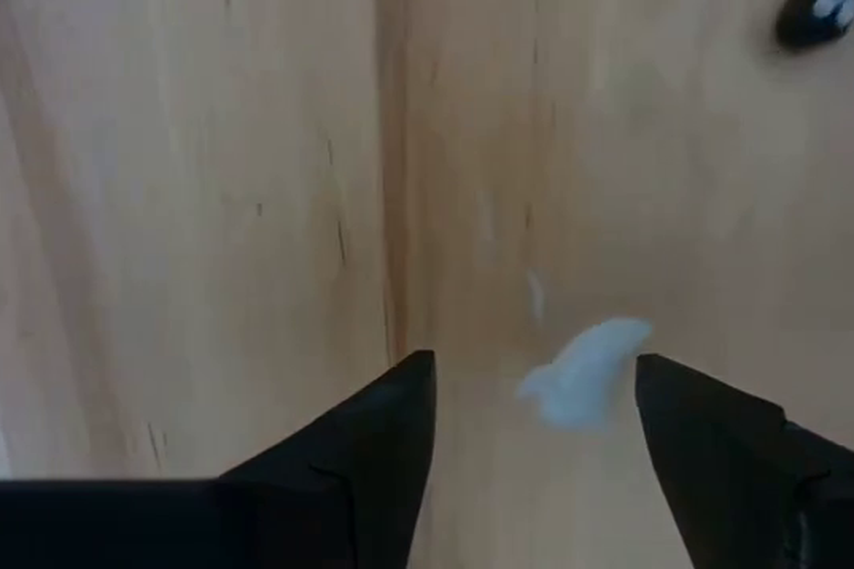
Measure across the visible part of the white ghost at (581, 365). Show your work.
Actual size ≈ 2.9 cm
Endpoints: (552, 423), (605, 321)
Apparent size = √((605 − 552)² + (423 − 321)²) = 115 px
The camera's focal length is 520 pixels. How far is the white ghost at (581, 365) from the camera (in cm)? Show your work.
Distance from the camera = focal length × actual size / apparent size = 520 × 2.9 / 115 = 13.1 cm
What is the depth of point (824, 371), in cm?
12.8
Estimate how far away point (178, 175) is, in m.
0.113
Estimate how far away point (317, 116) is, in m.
0.111
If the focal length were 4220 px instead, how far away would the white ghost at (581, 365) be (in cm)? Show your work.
Distance from the camera = focal length × actual size / apparent size = 4220 × 2.9 / 115 = 106.4 cm
